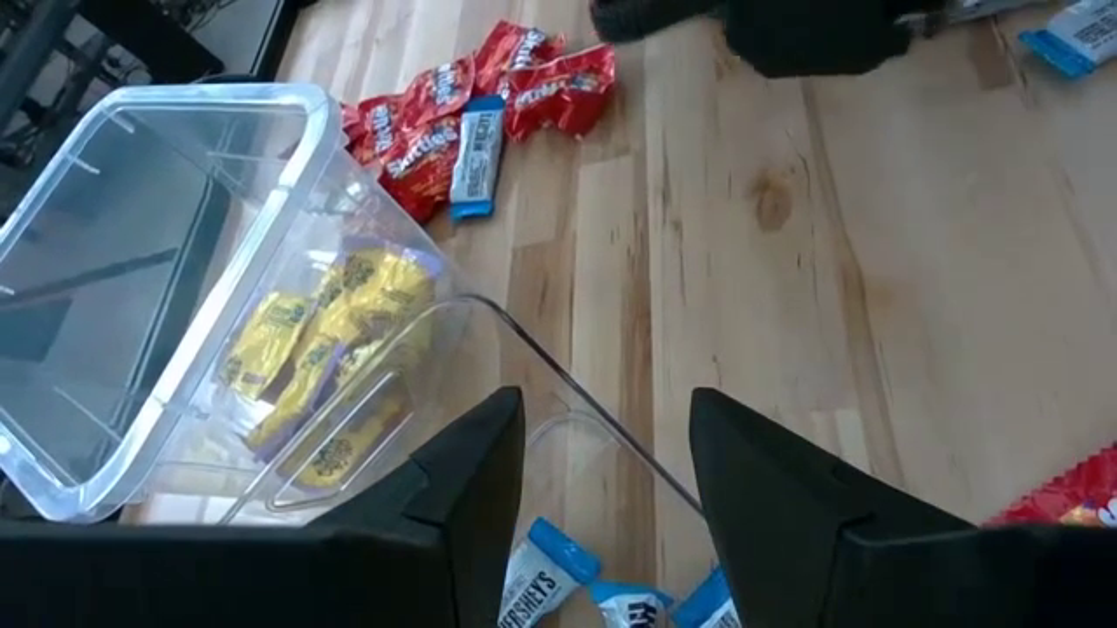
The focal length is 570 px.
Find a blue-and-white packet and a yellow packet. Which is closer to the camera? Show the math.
Blue-and-white packet: pixel (552, 566), depth ~ 24.5 cm
Yellow packet: pixel (253, 360), depth ~ 40.3 cm
Compare the depths: 24.5 < 40.3
Closer: blue-and-white packet
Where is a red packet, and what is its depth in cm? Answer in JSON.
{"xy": [564, 88], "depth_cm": 36.3}
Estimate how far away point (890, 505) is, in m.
0.06
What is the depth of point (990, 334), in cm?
22.3
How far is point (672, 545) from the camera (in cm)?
24.2
